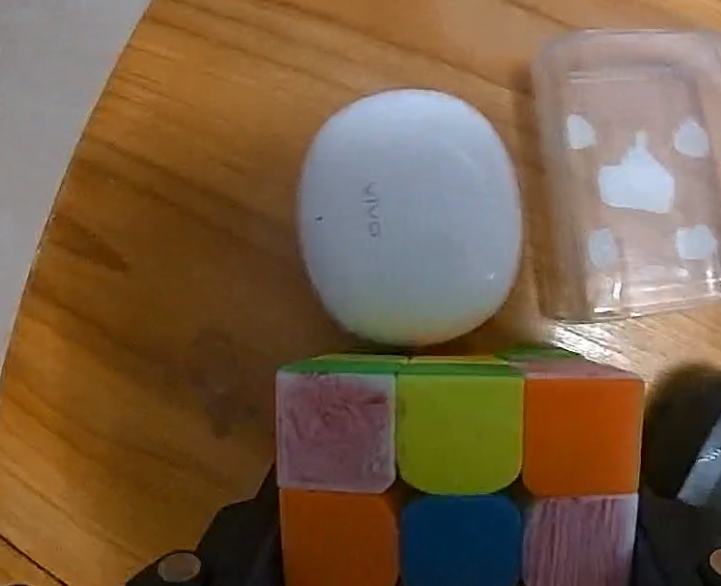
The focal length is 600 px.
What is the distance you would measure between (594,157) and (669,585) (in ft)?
0.267

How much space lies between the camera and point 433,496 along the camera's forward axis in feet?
0.265

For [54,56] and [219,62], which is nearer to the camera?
[219,62]

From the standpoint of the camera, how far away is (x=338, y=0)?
138 millimetres

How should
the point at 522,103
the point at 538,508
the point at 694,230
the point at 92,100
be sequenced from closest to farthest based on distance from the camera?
the point at 538,508
the point at 694,230
the point at 522,103
the point at 92,100

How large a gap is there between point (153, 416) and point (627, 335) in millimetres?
116

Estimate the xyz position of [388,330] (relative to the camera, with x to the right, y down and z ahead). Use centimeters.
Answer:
(0.5, 0.7, 11.6)

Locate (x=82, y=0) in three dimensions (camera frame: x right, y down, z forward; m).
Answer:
(-0.508, -0.506, 0.878)

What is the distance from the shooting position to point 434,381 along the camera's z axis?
0.265ft

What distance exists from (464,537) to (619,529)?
23 millimetres

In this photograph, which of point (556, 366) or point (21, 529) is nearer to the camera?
point (556, 366)

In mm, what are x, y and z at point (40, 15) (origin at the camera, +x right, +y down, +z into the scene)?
(-606, -497, 892)

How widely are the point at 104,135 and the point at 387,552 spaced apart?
12.5cm

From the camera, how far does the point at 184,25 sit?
0.144 m

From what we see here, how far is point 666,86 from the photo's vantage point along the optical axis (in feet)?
0.344

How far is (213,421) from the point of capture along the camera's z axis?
0.139 meters

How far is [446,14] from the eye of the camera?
0.134m

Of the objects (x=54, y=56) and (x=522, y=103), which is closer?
(x=522, y=103)

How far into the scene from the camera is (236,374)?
0.138 metres

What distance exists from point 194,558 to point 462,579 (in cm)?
4.0

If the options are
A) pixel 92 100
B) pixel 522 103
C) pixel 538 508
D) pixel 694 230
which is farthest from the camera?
pixel 92 100

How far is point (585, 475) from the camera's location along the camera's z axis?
77mm

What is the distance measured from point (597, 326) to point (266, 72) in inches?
3.96
